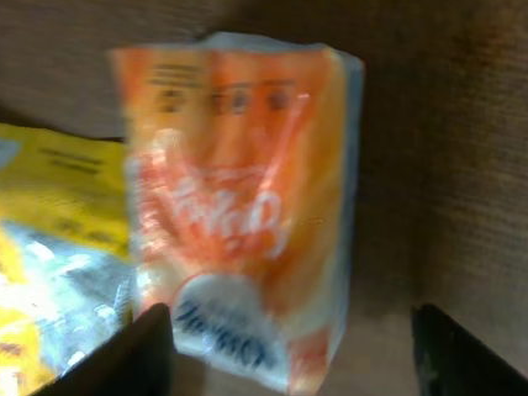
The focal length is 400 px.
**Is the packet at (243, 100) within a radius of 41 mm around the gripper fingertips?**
No.

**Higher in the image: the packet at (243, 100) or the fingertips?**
The packet at (243, 100).

